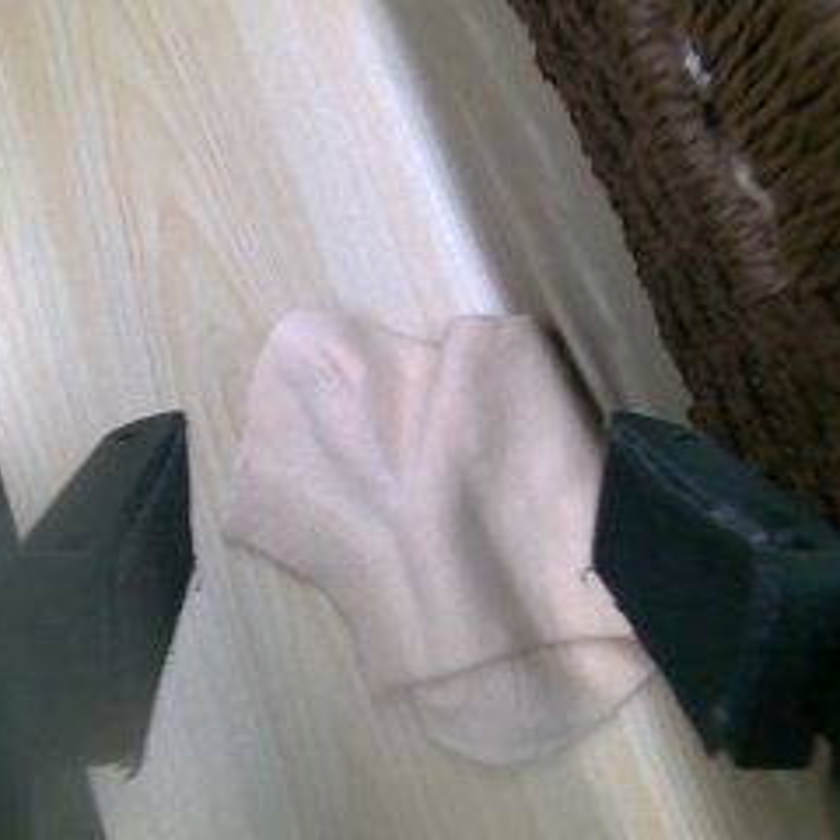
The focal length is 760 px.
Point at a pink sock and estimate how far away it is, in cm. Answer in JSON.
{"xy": [428, 526], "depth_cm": 19.5}
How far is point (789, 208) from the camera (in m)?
0.102
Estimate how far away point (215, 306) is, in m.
0.212
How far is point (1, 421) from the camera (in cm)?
21.8
